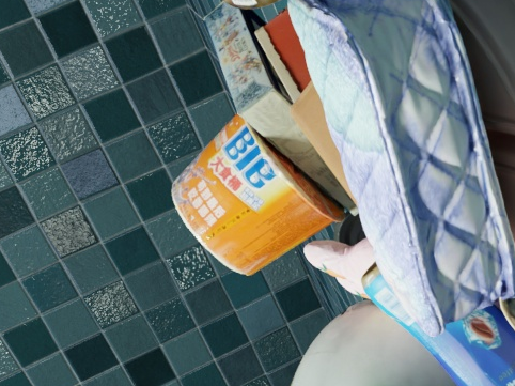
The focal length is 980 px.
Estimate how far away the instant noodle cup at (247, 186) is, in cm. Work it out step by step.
Edge pixels: (203, 149), (305, 241)
Physical size ≈ 13.6 cm
Apparent size = √((305 − 203)² + (241 − 149)²) = 137 px
Distance = focal length × physical size ÷ apparent size = 980 × 13.6 ÷ 137 = 97.3 cm
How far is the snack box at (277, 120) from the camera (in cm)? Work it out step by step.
Edge pixels: (235, 7), (345, 210)
Physical size ≈ 23.0 cm
Apparent size = √((345 − 235)² + (210 − 7)²) = 231 px
Distance = focal length × physical size ÷ apparent size = 980 × 23.0 ÷ 231 = 97.6 cm
